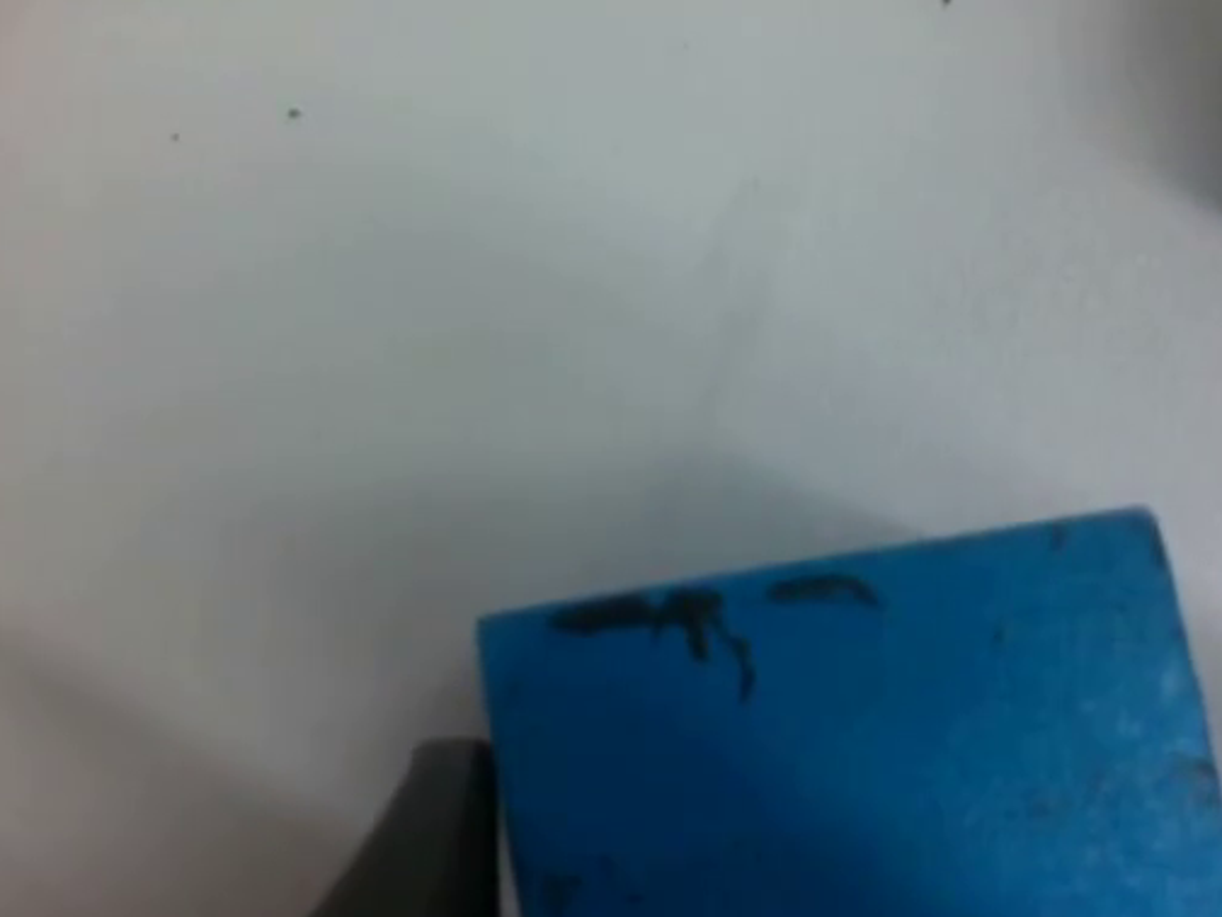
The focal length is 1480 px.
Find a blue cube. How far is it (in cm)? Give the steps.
Location: (857, 770)
Edges: (513, 859), (1210, 744)
Size in the image = sqrt((1210 - 513)**2 + (859 - 744)**2) = 706 px
Physical size ~ 4.8 cm
Depth = focal length * physical size / size in the image = 1480 * 4.8 / 706 = 10.1 cm
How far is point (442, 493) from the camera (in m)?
0.16
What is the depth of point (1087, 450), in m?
0.15
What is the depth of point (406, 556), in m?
0.15
